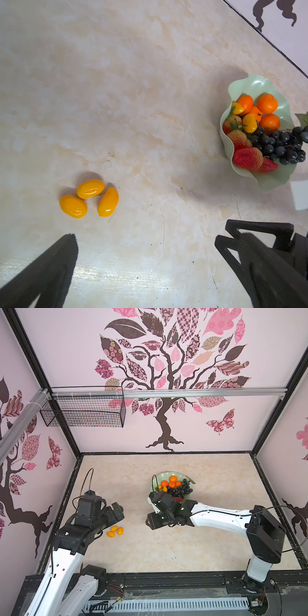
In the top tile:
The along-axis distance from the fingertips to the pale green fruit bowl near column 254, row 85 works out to 0.331 m.
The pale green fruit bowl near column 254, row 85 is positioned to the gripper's right.
